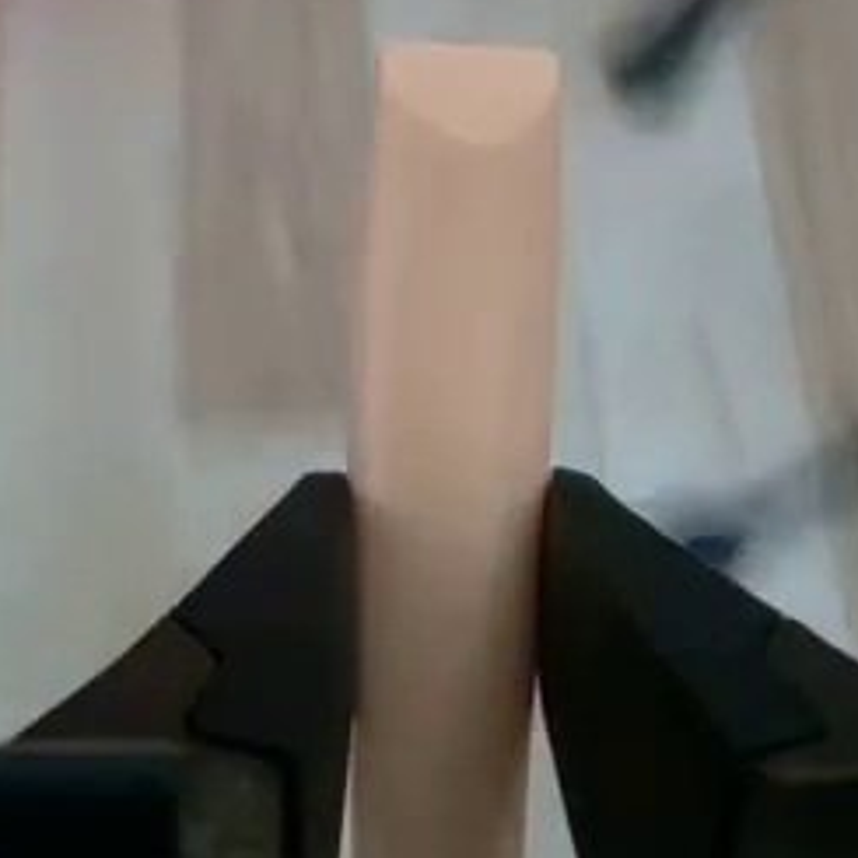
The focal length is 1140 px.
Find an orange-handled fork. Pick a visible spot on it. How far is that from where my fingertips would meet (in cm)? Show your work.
Where the fingertips would meet: pixel (435, 521), depth ≈ 10.9 cm
Orange-handled fork: pixel (457, 397), depth ≈ 9.8 cm
Ahead = object depth - fingertip depth = 9.8 - 10.9 = -1.1 cm
Right of the fingertips ≈ 0.1 cm
Down from the fingertips ≈ -1.2 cm
Total distance = sqrt(ahead^2 + right^2 + down^2) = sqrt((-1.1)^2 + 0.1^2 + (-1.2)^2) = 1.6 cm
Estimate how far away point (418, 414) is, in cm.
9.9
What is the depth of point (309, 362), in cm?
24.6
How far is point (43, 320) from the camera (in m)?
0.249
